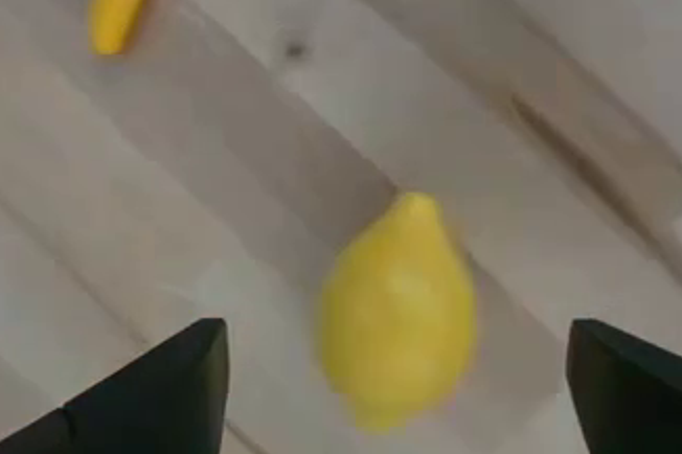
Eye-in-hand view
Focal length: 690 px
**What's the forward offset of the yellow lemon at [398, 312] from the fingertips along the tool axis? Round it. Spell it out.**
six centimetres

